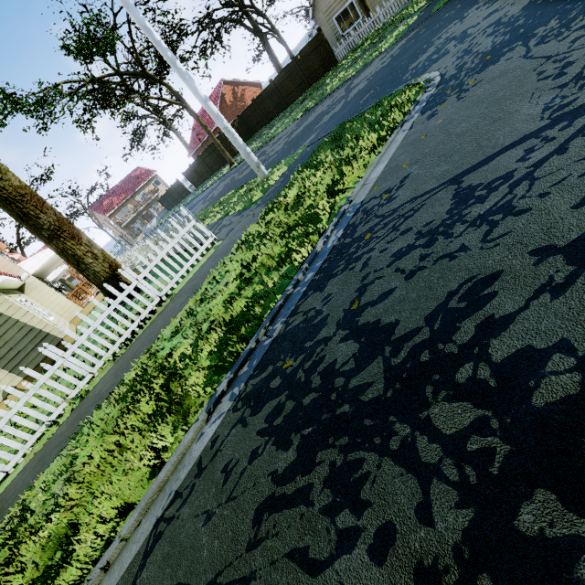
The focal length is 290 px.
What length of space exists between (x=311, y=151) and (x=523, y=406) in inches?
308

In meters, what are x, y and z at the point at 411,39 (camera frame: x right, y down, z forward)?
(3.88, -8.22, 9.52)

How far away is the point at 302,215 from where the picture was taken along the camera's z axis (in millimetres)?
4754

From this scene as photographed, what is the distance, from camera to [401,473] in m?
1.41

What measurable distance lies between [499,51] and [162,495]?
669cm

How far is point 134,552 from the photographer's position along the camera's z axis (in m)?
2.22

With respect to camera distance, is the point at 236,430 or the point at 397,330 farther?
the point at 236,430

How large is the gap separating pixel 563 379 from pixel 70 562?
3.74 m

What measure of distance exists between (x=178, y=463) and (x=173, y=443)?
0.29m

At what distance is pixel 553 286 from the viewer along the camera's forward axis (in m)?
1.53

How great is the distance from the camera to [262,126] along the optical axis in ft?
95.0

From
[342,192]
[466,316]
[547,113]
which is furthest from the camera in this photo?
[342,192]

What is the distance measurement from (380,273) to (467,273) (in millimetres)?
710

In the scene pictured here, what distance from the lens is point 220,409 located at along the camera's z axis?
2725 millimetres

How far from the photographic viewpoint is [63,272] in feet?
99.3

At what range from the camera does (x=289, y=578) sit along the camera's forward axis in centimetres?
142

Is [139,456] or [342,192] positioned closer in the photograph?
[139,456]

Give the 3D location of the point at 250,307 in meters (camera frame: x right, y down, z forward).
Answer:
(-0.49, 0.18, 3.42)

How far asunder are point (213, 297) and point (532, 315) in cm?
416

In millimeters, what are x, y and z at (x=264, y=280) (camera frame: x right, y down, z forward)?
(-374, -166, 3924)

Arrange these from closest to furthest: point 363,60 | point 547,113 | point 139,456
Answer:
point 547,113 < point 139,456 < point 363,60

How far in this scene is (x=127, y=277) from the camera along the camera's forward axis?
20.7 ft

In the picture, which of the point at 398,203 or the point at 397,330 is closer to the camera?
the point at 397,330
